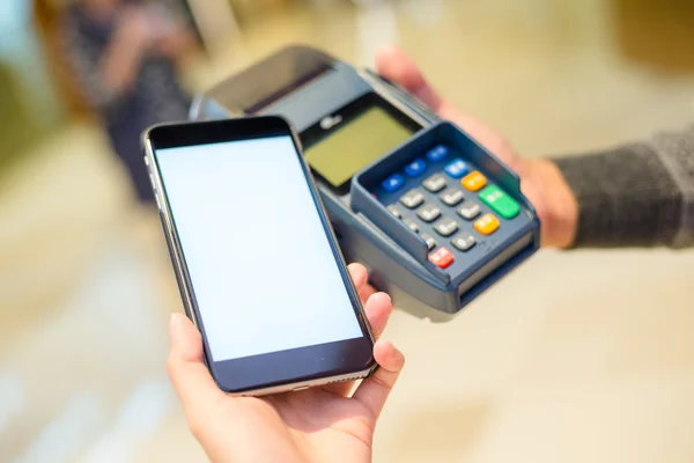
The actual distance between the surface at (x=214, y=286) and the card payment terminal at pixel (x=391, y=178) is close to 11.7 centimetres.
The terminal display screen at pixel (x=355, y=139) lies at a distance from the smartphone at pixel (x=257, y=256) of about 9.7 centimetres.
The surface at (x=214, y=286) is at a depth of 54.7 centimetres.
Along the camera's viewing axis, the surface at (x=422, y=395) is 64.4 centimetres out.
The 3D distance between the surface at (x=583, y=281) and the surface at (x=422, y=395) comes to 14.0 centimetres.
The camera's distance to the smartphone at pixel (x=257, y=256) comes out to 56.4 centimetres.
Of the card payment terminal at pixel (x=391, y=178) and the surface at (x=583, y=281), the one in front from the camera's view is the card payment terminal at pixel (x=391, y=178).
